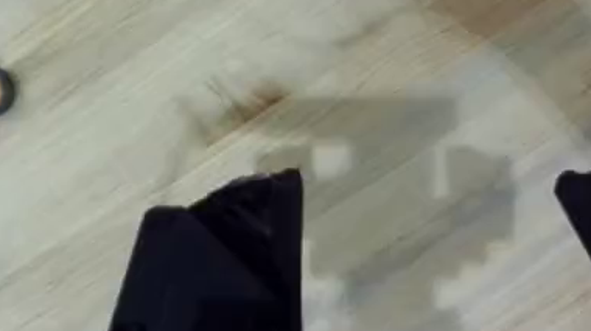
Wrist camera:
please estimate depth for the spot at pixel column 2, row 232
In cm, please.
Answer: 44.5 cm
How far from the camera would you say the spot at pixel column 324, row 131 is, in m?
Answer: 0.435 m
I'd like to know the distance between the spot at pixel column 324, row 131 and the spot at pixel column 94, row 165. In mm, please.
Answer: 180 mm
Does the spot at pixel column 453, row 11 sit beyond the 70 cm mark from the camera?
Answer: No
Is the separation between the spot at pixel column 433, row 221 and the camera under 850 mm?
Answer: Yes
